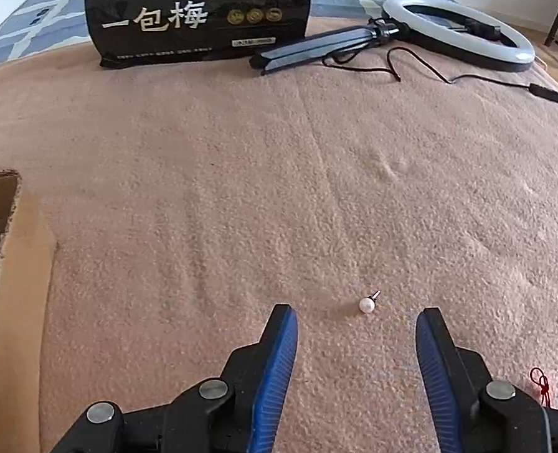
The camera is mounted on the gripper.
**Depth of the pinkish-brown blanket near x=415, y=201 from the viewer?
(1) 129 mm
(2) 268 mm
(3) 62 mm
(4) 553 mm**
2

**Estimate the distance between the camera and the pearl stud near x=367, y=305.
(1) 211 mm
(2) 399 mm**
1

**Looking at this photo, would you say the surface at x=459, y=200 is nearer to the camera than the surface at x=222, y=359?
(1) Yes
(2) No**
2

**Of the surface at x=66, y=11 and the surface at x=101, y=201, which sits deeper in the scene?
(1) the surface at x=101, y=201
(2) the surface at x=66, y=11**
2

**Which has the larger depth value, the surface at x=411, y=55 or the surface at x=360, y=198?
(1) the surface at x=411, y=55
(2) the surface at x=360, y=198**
1

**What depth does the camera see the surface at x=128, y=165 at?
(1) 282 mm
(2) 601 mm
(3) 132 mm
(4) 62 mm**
1

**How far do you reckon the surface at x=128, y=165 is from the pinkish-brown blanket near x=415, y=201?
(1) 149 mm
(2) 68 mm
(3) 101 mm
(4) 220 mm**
4

